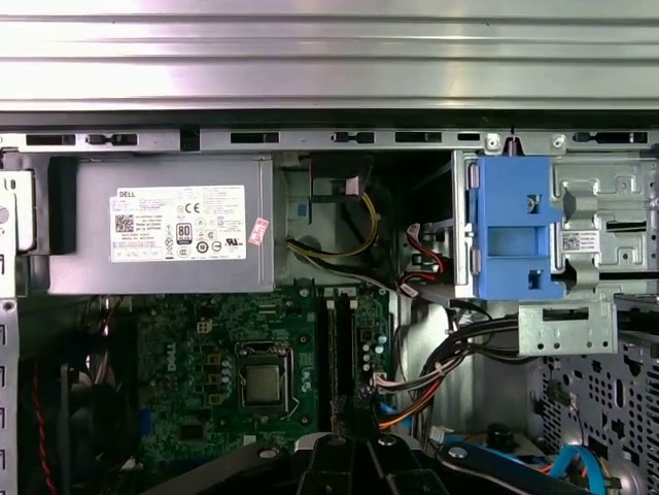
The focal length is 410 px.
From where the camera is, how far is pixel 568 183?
240 mm

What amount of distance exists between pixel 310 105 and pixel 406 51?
0.061 metres

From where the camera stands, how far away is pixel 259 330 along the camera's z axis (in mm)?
377

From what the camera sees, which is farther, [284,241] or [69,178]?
[284,241]

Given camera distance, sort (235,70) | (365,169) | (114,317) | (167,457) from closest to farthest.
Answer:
(235,70), (365,169), (114,317), (167,457)

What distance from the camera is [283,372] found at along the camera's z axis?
0.373m

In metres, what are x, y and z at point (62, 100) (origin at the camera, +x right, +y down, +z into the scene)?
(-0.141, -0.081, 0.214)

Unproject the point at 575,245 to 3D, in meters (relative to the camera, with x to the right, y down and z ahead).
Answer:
(0.146, -0.004, 0.240)

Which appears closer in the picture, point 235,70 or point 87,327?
point 235,70

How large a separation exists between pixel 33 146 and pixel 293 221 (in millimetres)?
214

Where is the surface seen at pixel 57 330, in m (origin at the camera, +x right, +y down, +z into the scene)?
(-0.172, 0.049, 0.257)

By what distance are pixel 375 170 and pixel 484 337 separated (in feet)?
0.581

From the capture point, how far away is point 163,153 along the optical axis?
229 mm

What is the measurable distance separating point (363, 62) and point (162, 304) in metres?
0.275

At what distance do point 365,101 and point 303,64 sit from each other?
0.039 meters

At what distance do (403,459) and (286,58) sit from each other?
0.200 metres

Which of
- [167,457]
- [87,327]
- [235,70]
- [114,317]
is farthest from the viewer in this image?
[167,457]

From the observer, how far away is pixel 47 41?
0.692 ft

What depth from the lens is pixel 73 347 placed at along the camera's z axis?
0.859ft

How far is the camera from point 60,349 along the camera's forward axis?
253 millimetres

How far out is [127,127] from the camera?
22.4 centimetres

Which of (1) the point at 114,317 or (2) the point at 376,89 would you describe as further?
(1) the point at 114,317

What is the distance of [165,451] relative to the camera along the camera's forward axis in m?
0.373
